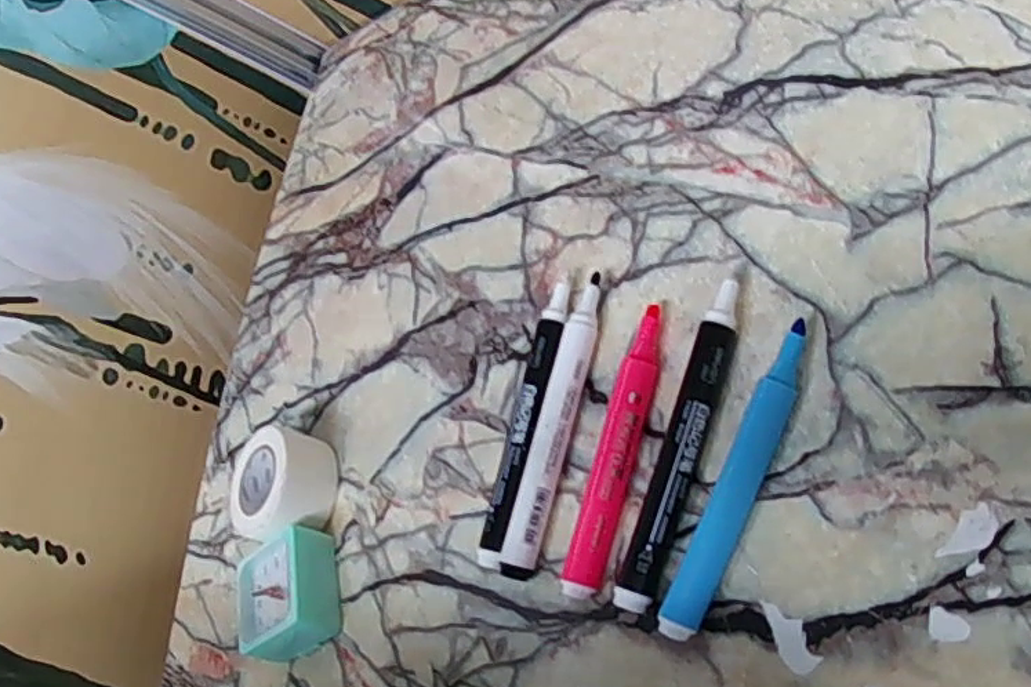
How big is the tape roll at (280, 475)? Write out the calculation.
True size: about 6.4 cm
Edge pixels: (270, 539), (297, 431)
Size in the image = sqrt((297 - 270)^2 + (539 - 431)^2) = 111 px
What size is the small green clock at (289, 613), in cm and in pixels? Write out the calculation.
True size: about 7.4 cm
Edge pixels: (289, 527), (289, 661)
Size in the image = 661 - 527 = 134 px
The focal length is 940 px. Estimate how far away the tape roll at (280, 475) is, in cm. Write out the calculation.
Depth = focal length * true size / size in the image = 940 * 6.4 / 111 = 54.2 cm
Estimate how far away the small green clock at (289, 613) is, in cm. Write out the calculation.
Depth = focal length * true size / size in the image = 940 * 7.4 / 134 = 51.9 cm
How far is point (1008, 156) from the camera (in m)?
0.28
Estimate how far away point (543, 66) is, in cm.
49.1
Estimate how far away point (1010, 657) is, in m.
0.24
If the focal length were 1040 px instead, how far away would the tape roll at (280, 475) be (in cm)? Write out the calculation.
Depth = focal length * true size / size in the image = 1040 * 6.4 / 111 = 60.0 cm
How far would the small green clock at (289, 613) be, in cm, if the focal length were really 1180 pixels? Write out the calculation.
Depth = focal length * true size / size in the image = 1180 * 7.4 / 134 = 65.2 cm
